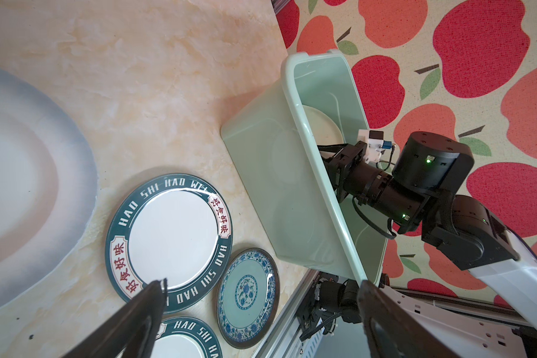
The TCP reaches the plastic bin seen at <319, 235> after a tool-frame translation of 9.4 cm to the right, 13.9 cm down and 18.5 cm forward.
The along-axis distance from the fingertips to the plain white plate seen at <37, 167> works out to 13.7 cm.
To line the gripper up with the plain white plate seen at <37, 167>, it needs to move 24.5 cm to the left.
